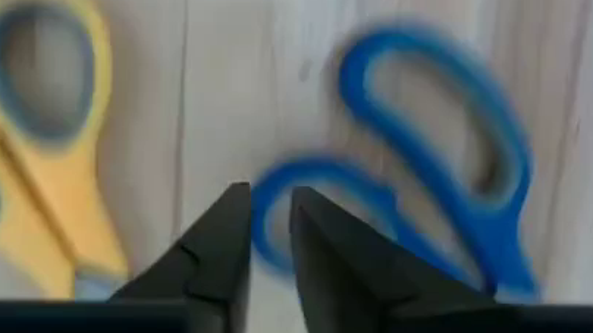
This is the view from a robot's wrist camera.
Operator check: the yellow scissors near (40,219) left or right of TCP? Left for the yellow scissors near (40,219).
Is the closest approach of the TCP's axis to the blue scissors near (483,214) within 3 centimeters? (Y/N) N
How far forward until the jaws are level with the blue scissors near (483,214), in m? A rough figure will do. 0.03 meters or so.
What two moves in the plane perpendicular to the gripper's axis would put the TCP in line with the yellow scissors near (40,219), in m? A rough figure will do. Move 0.07 meters to the left and 0.02 meters down.
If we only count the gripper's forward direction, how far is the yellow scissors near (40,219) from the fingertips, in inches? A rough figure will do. About 1 inch, forward only.
